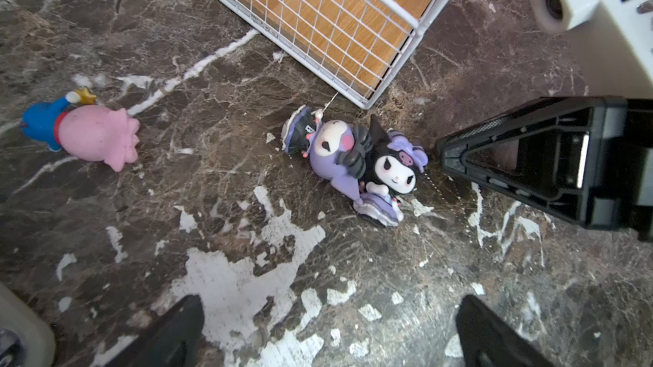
The purple figurine at (396, 159) and the pink tiny toy at (94, 131), which one is more close to the robot fingers?
Answer:
the purple figurine
